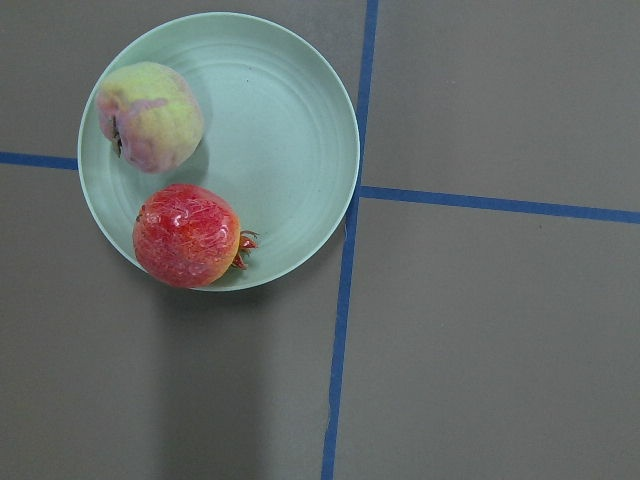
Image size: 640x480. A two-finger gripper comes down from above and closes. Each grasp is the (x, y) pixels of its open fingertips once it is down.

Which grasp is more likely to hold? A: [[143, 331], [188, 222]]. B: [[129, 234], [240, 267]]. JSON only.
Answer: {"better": "B", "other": "finger_hits_object"}

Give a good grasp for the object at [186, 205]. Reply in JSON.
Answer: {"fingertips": [[177, 294], [202, 179]]}

